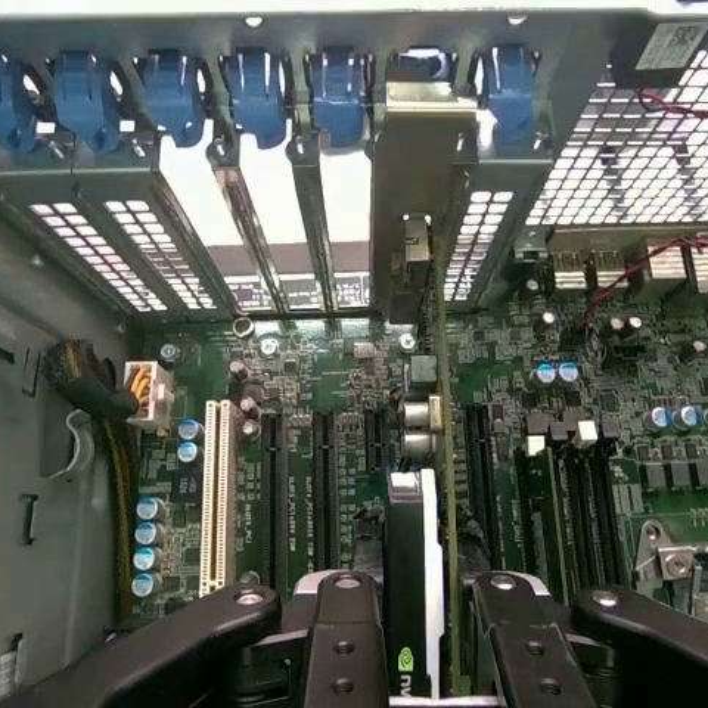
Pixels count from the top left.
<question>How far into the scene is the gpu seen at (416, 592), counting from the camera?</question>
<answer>The depth is 11.3 cm.</answer>
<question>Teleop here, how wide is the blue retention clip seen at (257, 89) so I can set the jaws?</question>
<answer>1.2 cm</answer>
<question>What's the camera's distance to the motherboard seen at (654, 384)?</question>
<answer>I'd say 24.6 cm.</answer>
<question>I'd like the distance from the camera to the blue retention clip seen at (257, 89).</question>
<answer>Roughly 13.4 cm from the viewpoint.</answer>
